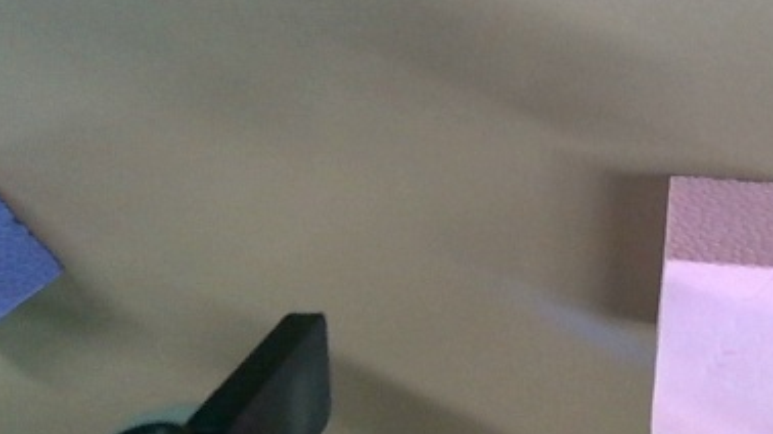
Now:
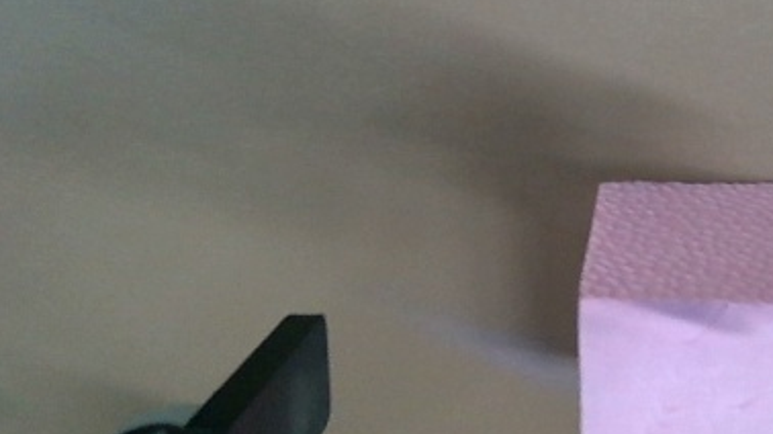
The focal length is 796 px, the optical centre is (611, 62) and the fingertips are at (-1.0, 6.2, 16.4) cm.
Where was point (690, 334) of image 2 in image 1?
[748, 293]
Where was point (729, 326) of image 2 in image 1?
out of view
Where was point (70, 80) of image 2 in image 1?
[241, 63]
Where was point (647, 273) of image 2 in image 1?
[716, 245]
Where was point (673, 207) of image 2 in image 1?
[732, 198]
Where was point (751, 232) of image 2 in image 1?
out of view
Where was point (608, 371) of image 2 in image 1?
[681, 319]
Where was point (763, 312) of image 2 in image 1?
out of view
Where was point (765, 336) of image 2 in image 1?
out of view
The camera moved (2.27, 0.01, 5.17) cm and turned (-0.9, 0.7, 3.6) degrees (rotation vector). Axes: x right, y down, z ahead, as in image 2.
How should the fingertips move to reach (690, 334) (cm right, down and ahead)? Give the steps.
Same point in image 1: (748, 293)
Lens distortion: small
With the camera's turn undone = (748, 293) rotated by (0.9, -0.7, -3.6) degrees = (751, 270)
Parallax in y = 270 - 334 = -64 px
Pixels from centre = 270 - 62 = 208 px
Depth = (focal length × move down - pixels from centre × move ahead) / parallax = (796 × 0.01 - 208 × 5.17) / (-64) = (7.96 - 1075.36) / (-64) = -1067.4 / (-64) = 16.7 cm
Right of the camera = (x - centre x) × depth / focal length = (690 - 611) × 16.7 / 796 = 1.7 cm
Down from the camera = (y - centre y) × depth / focal length = (334 - 62) × 16.7 / 796 = 5.7 cm
From the fingertips = (right, down, depth) - fingertips = (1.7, 5.7, 16.7) - (-1.0, 6.2, 16.4) = (2.7, -0.5, 0.3) cm
Would the fingertips close on that exact spot? maybe
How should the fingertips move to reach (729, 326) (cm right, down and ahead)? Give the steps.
Same point in image 1: out of view, so can't triangulate
Depth by eye ≈ 16.9 cm
Right of the camera = (x - centre x) × depth / focal length = (729 - 611) × 16.9 / 796 = 2.5 cm
Down from the camera = (y - centre y) × depth / focal length = (326 - 62) × 16.9 / 796 = 5.6 cm
From the fingertips = (right, down, depth) - fingertips = (2.5, 5.6, 16.9) - (-1.0, 6.2, 16.4) = (3.5, -0.6, 0.5) cm
Would the fingertips close on that exact spot? maybe
